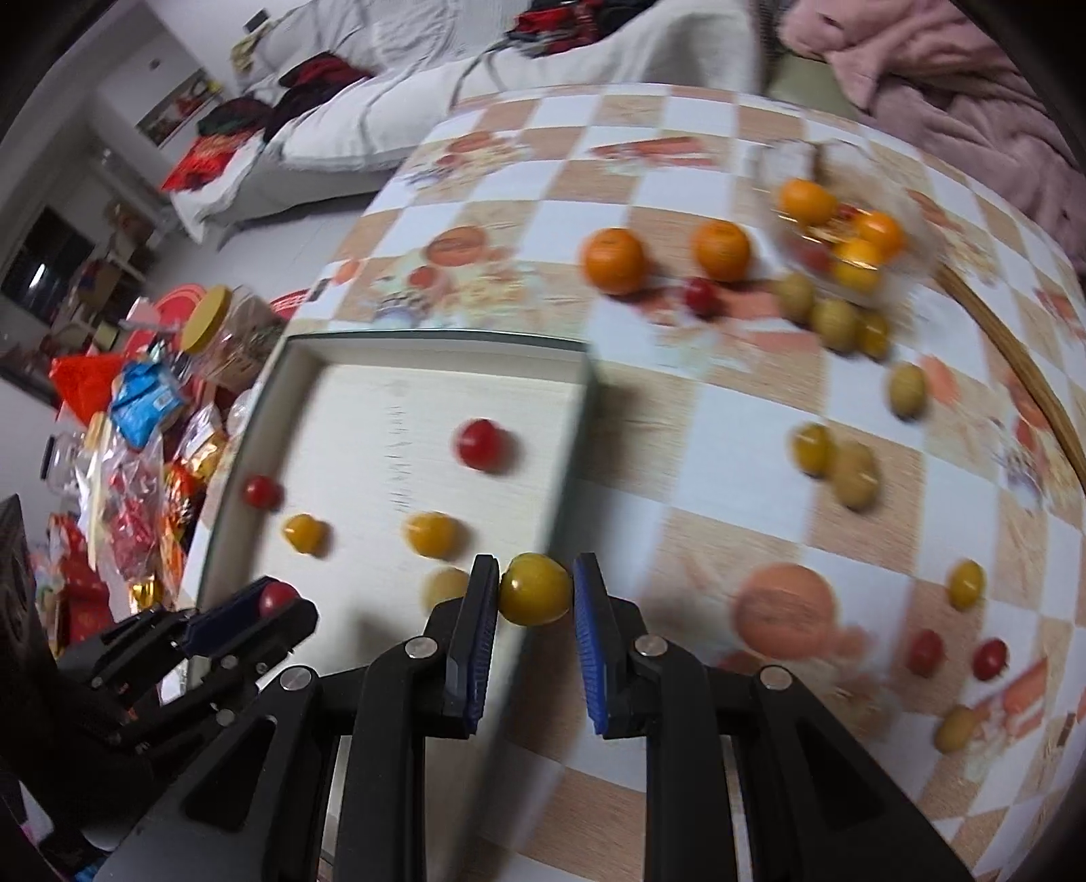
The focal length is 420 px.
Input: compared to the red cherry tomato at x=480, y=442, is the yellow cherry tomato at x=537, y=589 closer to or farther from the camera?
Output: closer
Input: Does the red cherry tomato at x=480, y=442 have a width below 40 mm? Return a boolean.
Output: true
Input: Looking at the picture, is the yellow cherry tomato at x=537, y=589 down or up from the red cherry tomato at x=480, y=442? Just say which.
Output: down
